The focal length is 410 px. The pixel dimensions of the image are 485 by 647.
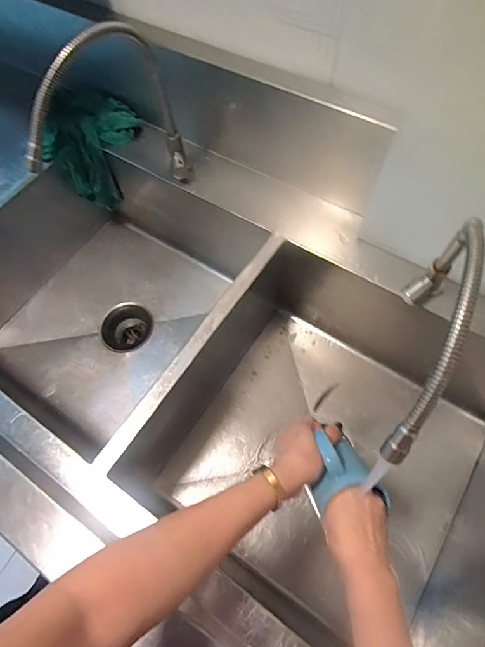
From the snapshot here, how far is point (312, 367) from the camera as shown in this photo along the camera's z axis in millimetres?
815

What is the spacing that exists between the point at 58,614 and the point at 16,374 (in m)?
0.65

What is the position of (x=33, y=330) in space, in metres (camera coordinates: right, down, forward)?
(-0.432, 0.014, 0.835)

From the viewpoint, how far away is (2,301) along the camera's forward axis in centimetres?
81.7

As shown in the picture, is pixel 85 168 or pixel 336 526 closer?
pixel 336 526

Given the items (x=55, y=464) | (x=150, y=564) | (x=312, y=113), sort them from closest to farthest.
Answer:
(x=150, y=564) → (x=55, y=464) → (x=312, y=113)

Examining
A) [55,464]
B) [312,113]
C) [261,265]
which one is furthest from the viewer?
[312,113]

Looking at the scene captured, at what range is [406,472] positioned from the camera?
2.299 ft

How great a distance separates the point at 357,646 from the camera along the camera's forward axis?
1.144ft

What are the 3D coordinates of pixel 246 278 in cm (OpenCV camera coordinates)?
(0.7, -6.9, 62.5)

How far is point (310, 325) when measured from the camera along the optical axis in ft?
2.74

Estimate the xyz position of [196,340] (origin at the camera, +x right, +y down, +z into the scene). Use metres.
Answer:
(-0.066, 0.024, 0.584)

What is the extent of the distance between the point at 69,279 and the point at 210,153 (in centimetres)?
40.6

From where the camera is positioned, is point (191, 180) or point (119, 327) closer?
point (191, 180)

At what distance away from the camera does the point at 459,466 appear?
0.70m

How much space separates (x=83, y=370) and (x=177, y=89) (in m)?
0.55

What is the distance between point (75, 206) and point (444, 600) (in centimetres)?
93.4

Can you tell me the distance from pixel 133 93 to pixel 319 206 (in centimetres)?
44.5

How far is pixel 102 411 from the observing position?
0.79 m

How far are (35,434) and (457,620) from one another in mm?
623

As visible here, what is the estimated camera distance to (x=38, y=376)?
0.80 meters

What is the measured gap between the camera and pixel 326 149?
792 millimetres
